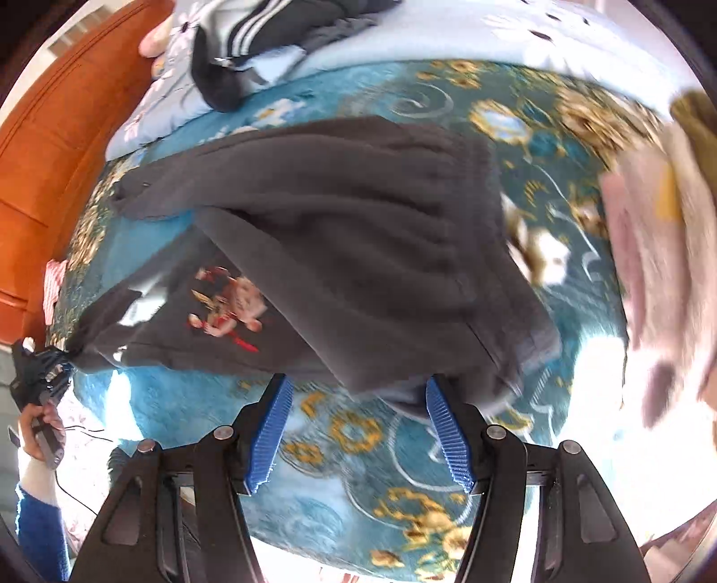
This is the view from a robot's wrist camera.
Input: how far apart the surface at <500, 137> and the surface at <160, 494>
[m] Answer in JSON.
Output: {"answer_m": 0.397}
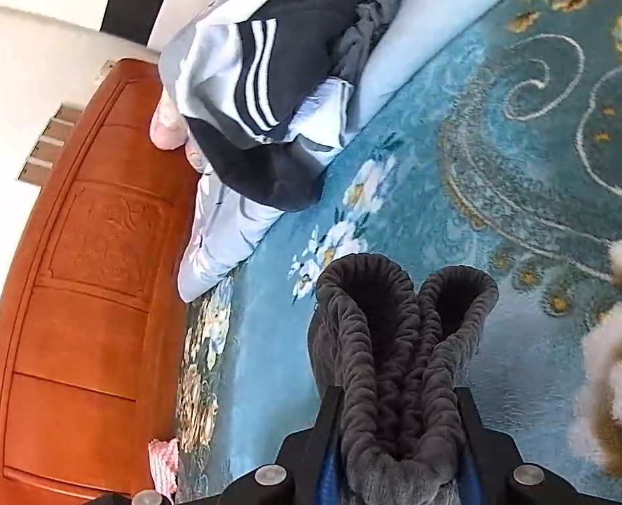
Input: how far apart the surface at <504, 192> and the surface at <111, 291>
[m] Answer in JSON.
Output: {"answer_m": 1.144}
